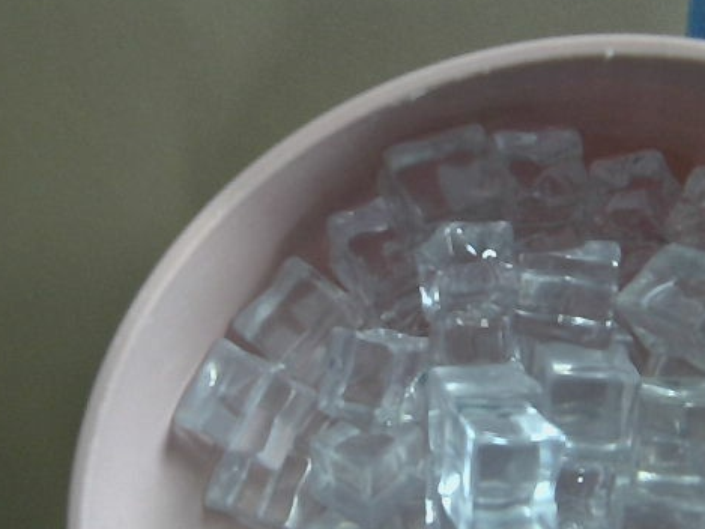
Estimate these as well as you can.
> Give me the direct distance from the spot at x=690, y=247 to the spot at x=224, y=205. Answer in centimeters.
Around 10.8 centimeters
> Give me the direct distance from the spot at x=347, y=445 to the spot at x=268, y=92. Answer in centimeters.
Around 11.0 centimeters
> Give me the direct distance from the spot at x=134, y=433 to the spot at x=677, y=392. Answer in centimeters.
Around 12.0 centimeters
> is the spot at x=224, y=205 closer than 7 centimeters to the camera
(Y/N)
N
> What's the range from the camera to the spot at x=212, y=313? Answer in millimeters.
Around 158 millimeters
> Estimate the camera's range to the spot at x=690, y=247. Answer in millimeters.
Around 159 millimeters
